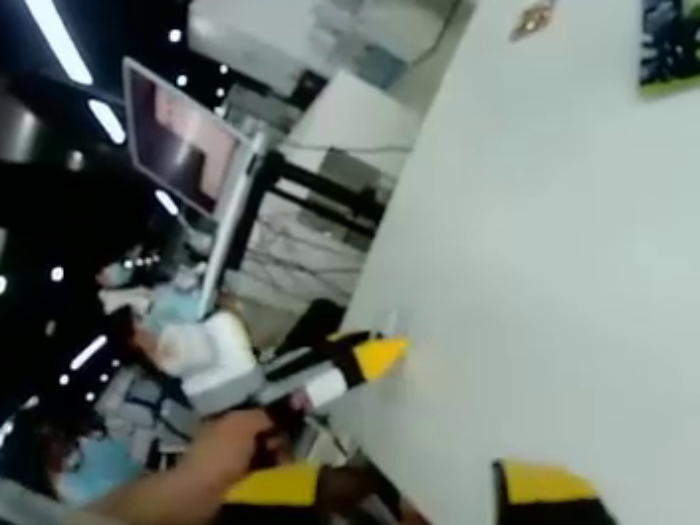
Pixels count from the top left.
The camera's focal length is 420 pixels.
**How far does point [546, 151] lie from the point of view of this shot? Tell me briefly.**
Point [546, 151] lies at roughly 28 cm from the camera.

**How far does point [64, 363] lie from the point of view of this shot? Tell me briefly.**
Point [64, 363] lies at roughly 451 cm from the camera.

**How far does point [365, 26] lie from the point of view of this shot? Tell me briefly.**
Point [365, 26] lies at roughly 325 cm from the camera.

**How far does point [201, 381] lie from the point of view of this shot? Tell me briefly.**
Point [201, 381] lies at roughly 30 cm from the camera.

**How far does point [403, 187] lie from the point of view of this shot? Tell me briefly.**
Point [403, 187] lies at roughly 51 cm from the camera.

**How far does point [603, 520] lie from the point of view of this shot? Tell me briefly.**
Point [603, 520] lies at roughly 7 cm from the camera.

